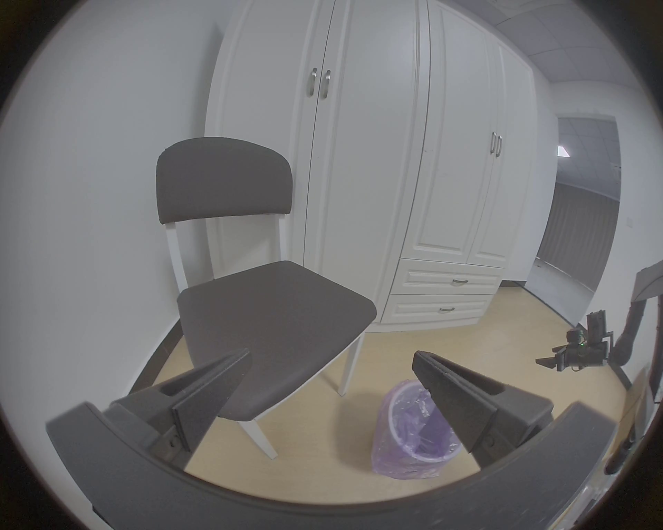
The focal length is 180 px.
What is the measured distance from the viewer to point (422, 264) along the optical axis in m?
0.752

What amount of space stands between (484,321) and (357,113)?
152.0 centimetres

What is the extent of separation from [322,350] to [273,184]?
1.525 feet

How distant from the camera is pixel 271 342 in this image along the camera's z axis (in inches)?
11.25

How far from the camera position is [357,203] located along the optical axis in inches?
24.67

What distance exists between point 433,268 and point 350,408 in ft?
2.263

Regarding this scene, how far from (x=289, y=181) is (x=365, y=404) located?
32.81 inches

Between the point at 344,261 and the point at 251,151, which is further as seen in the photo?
the point at 344,261

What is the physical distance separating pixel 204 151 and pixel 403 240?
0.729 meters

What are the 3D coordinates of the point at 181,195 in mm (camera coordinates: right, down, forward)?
(-334, -158, 316)

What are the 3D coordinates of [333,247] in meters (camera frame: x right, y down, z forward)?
(0.016, -0.071, 0.692)

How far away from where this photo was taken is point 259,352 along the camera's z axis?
265 millimetres

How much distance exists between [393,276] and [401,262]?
0.245 ft

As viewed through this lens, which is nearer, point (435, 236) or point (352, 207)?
point (352, 207)

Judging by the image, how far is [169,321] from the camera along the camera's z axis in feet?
2.019

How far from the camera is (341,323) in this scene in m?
0.351

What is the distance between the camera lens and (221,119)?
45.0cm

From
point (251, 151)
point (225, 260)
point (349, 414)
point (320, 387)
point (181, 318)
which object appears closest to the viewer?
point (181, 318)

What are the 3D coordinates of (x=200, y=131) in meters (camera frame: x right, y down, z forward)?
(-0.665, -0.687, 0.653)

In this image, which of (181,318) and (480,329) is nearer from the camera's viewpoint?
(181,318)

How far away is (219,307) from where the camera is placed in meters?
0.345

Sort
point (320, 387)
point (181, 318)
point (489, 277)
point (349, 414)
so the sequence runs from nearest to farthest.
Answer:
point (181, 318) → point (349, 414) → point (320, 387) → point (489, 277)

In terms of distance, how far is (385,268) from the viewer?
752 millimetres
